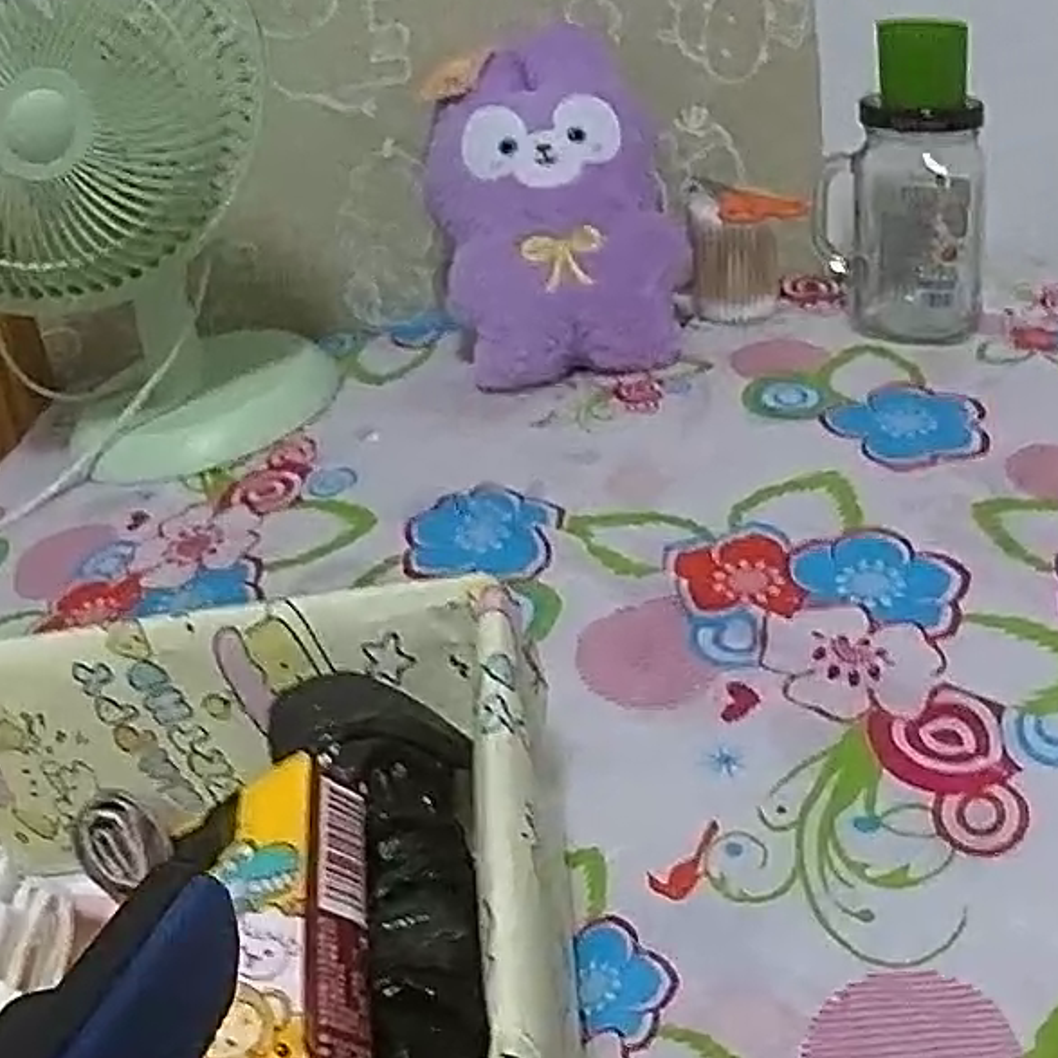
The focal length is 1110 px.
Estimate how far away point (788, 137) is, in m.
0.708
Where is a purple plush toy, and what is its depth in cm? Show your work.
Position in the image: (543, 157)
Endpoints: (441, 231), (660, 184)
Size in pixels = √((660 − 441)² + (231 − 184)²) = 224 px
Actual size ≈ 12.9 cm
Depth = focal length × actual size / size in pixels = 1110 × 12.9 / 224 = 63.9 cm
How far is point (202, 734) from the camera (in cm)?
29.0
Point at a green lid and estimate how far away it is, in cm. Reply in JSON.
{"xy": [923, 51], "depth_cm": 55.9}
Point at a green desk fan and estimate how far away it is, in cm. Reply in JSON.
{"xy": [62, 67], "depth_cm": 40.9}
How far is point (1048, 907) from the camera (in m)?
0.301
